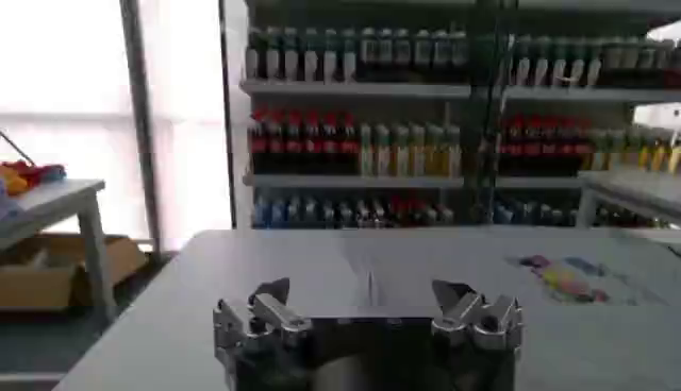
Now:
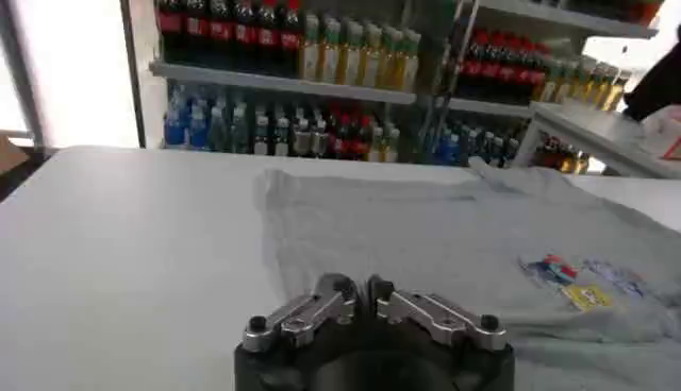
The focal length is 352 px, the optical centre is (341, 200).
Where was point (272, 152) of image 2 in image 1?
hidden
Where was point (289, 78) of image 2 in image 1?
[351, 176]
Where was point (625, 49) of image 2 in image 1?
[676, 112]
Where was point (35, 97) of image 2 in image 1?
[158, 212]
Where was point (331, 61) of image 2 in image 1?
[384, 159]
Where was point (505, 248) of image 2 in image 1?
[521, 284]
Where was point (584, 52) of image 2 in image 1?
[634, 121]
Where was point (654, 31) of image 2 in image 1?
out of view
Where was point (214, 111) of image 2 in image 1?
[290, 208]
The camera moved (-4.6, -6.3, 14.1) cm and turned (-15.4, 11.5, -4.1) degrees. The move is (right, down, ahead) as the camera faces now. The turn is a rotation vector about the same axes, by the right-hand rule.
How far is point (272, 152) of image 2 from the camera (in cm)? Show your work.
In image 1: hidden, so can't triangulate
Estimated depth: about 129.6 cm
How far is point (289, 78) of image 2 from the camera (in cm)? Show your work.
In image 1: (351, 176)
Lens distortion: small
With the camera's turn undone = (351, 176) rotated by (15.4, -11.5, 4.1) degrees = (283, 74)
Disparity in x = 283 - 289 = -6 px, too small to triangulate
Estimated depth: about 114.7 cm
